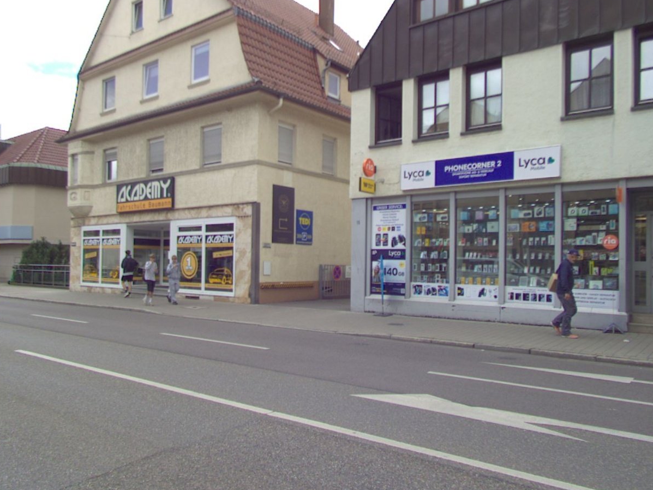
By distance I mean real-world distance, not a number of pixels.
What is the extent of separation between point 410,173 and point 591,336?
583cm

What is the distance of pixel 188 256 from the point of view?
66.6ft

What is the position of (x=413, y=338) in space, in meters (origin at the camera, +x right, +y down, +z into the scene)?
(1.73, 1.83, 11.08)

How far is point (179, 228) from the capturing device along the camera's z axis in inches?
815

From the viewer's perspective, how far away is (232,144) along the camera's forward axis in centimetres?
1897

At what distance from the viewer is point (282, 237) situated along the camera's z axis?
19242 mm

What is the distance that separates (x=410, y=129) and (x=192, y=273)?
987 cm

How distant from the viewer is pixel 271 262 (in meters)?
18.8

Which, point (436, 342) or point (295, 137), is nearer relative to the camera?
point (436, 342)

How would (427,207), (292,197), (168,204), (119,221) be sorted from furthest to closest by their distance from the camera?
(119,221) → (168,204) → (292,197) → (427,207)

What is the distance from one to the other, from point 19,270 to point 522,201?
31.0 m

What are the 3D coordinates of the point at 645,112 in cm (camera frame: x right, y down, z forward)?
(648, -263, 1161)

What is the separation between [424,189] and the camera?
14389 mm

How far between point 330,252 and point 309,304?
109 inches

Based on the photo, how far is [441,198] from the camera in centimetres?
1436

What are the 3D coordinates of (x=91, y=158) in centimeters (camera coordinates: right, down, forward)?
(-1088, -389, 2454)

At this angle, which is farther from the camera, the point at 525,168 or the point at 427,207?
the point at 427,207

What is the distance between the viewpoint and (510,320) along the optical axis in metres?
13.1

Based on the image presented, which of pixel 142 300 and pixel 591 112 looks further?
pixel 142 300

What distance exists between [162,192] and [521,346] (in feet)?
49.7

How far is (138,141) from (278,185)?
7.32 m

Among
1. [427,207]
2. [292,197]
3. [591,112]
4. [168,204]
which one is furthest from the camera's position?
[168,204]

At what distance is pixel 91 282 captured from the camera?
24.4 m
